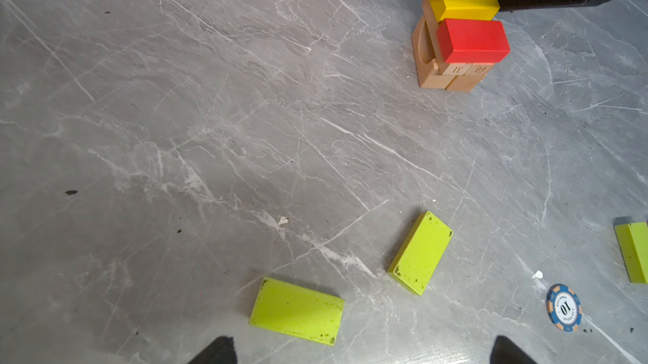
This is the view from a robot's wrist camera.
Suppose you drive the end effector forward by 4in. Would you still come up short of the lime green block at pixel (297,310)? no
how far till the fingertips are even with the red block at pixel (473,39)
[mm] About 195mm along the axis.
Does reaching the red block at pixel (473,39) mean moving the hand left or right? Right, that's it.
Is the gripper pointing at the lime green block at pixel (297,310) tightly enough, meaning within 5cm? no
